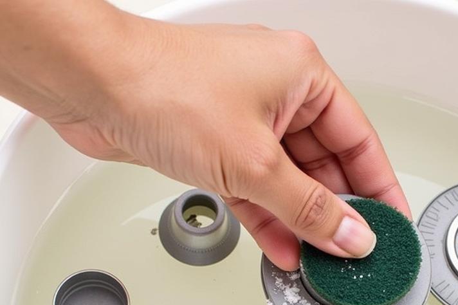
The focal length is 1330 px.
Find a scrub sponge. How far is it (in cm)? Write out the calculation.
Position in the image: (370, 269)
Endpoints: (319, 296), (415, 231)
Size in the image = √((415 - 319)² + (296 - 231)²) = 116 px
True size ≈ 5.8 cm
Distance = focal length × true size / size in the image = 1330 × 5.8 / 116 = 66.5 cm
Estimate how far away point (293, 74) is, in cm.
63.9
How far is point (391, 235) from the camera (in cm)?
67.5
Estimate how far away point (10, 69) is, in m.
0.595
